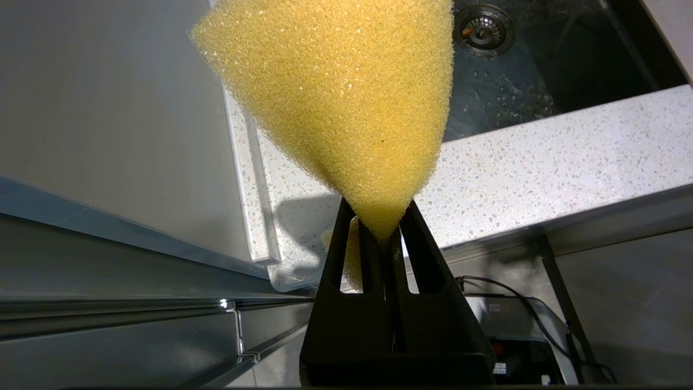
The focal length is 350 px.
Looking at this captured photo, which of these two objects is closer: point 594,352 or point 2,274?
point 2,274

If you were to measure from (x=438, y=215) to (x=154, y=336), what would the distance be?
8.95 inches

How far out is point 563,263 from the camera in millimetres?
978

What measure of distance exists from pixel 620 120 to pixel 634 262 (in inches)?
22.20

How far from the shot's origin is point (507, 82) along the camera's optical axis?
622 millimetres

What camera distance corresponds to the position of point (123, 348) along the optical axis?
165 mm

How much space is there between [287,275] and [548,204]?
9.42 inches

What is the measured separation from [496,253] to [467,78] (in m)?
0.650

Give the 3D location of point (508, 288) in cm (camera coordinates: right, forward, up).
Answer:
(48.2, 104.6, -26.4)

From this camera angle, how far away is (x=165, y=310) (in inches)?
8.28

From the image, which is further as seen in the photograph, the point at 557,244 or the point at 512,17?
the point at 557,244

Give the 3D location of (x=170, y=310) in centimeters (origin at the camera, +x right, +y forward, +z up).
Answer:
(-11.0, 21.6, -6.8)

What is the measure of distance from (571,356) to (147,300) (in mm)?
1118

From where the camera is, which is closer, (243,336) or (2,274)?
(2,274)

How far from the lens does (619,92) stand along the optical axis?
1.934ft

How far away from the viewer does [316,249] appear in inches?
12.30

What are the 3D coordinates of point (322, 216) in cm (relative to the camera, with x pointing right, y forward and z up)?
(-2.3, 32.1, -1.5)

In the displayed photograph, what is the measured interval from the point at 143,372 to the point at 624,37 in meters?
0.845

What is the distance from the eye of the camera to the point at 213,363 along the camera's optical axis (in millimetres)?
256

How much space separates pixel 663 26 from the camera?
0.381 m

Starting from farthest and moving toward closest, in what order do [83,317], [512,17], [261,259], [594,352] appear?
[594,352], [512,17], [261,259], [83,317]

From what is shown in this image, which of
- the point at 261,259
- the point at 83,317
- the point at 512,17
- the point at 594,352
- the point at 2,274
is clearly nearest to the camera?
the point at 2,274

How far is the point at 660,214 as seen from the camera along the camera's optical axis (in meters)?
0.637
